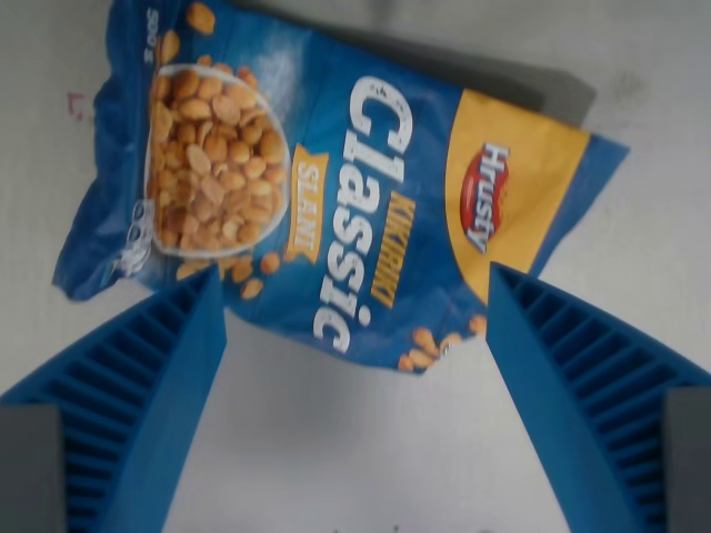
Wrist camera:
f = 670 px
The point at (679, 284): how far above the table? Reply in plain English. Its height is 0 millimeters.
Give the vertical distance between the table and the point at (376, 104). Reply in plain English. Its height is 17 millimeters.
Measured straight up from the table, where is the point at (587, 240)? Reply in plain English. It's 0 millimeters up.
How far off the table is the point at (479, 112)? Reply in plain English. Its height is 25 millimeters.
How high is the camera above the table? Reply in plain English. The camera is at 311 millimeters.
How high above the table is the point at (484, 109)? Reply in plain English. Its height is 25 millimeters.
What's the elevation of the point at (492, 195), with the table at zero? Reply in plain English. It's 28 millimeters up.
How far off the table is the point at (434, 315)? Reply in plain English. It's 31 millimeters up.
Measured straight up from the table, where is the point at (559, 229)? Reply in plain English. Its height is 34 millimeters.
